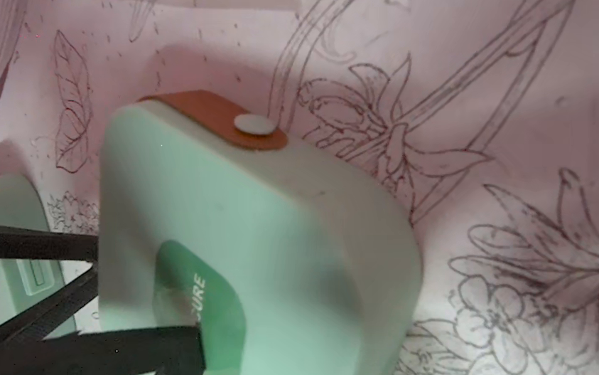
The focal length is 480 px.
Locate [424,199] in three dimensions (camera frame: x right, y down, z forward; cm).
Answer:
(3.1, 0.3, 11.9)

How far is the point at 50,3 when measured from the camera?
210 mm

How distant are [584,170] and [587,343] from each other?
3.5 centimetres

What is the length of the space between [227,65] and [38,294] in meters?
0.185

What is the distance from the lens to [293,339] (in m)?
0.118

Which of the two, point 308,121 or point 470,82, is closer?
point 470,82

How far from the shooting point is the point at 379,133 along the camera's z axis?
4.82 inches

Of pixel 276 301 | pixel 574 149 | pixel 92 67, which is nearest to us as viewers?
pixel 574 149

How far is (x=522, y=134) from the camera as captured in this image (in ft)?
0.334

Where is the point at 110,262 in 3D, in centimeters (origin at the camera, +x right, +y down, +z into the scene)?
(-6.8, 2.5, 17.0)

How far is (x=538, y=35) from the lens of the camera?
96mm

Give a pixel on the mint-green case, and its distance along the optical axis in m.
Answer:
[280,230], 0.112 m

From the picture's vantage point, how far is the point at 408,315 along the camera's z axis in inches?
4.90

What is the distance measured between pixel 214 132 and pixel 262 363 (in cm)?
5.9

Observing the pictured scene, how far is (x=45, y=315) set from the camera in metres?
0.202

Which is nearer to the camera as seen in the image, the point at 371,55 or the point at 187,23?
the point at 371,55

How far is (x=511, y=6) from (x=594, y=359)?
0.071 metres

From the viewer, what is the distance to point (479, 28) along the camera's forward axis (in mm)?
102
